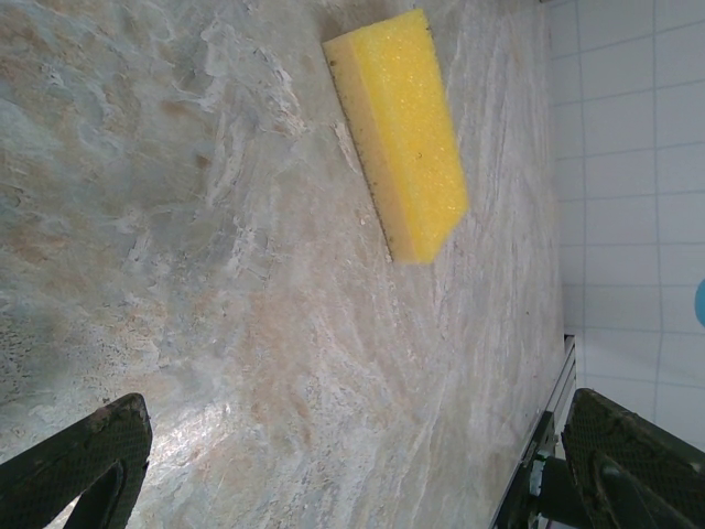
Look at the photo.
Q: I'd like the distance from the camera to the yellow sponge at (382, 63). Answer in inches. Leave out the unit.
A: 7.4
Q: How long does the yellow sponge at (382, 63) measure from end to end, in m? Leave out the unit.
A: 0.111
